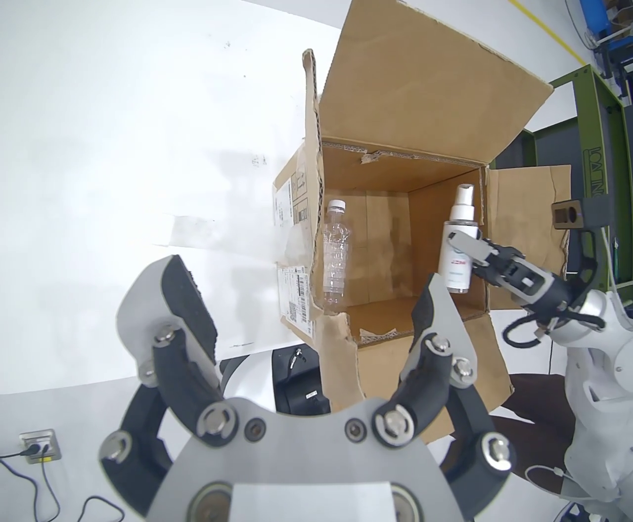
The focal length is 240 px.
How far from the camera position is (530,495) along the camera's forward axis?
159.8cm

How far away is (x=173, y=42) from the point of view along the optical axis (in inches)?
12.90

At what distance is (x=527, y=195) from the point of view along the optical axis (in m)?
0.352

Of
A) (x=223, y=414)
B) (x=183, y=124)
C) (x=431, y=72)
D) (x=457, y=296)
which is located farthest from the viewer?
(x=457, y=296)

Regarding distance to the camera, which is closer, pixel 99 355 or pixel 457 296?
pixel 99 355

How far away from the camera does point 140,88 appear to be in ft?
1.035

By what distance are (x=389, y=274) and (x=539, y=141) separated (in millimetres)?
1150

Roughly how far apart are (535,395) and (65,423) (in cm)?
163.1

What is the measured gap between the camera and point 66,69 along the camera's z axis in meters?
0.277

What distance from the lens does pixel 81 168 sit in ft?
0.961

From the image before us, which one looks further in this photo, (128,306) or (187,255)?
(187,255)

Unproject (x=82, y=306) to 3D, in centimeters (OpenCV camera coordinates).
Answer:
(-30.1, 5.7, 29.8)

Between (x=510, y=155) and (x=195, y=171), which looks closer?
(x=195, y=171)

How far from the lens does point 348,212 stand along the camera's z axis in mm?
442

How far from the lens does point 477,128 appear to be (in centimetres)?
28.9

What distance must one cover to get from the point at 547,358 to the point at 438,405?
291.0 cm

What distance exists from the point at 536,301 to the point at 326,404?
2.443 ft

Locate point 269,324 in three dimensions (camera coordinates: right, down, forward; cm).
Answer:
(-6.4, 10.2, 39.7)

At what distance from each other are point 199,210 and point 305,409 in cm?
74.2

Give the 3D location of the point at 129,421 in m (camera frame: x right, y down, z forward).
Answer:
(-0.056, 0.049, 0.069)

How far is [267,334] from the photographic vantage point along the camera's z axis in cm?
39.6

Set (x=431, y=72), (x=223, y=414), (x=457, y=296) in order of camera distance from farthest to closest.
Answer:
(x=457, y=296), (x=431, y=72), (x=223, y=414)

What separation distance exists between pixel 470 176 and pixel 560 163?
3.435 ft
